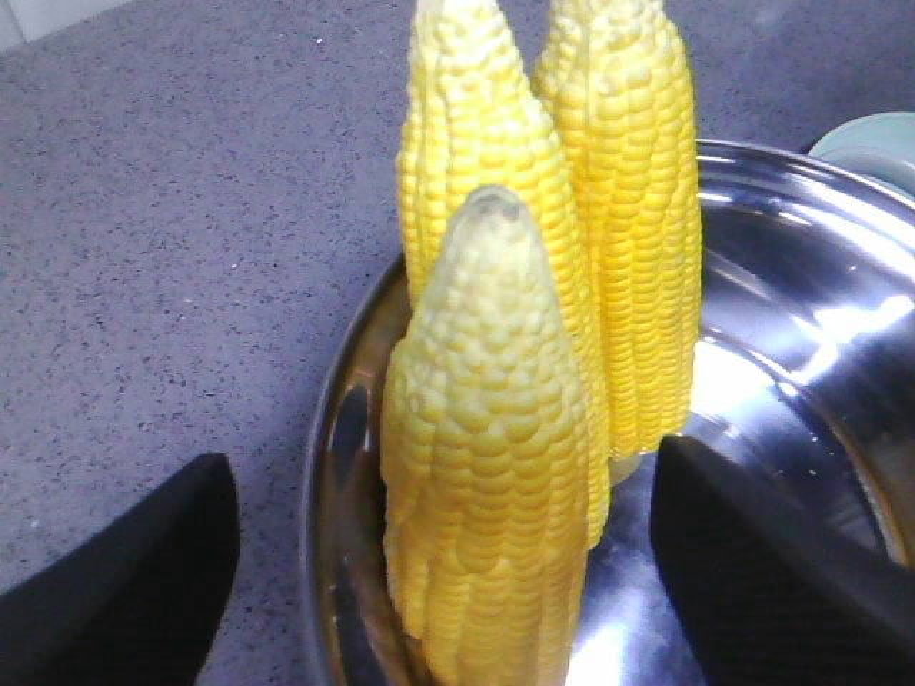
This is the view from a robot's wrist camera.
Prompt: Suppose a lens blur is added that grows stronger with distance from the camera. Which of the shiny steel liner or the corn would be more blurred?
Response: The shiny steel liner

Prompt: Working left-to-right across the frame, which of the shiny steel liner and the corn gets handled last, the corn or the shiny steel liner?
Response: The shiny steel liner

Prompt: At a constant speed, which of the shiny steel liner or the corn would the camera reach later if heading straight for it?
Response: The shiny steel liner

Prompt: If a sideways scanning beam hits the shiny steel liner after the corn, is it travelling toward the left or right?
Response: Right

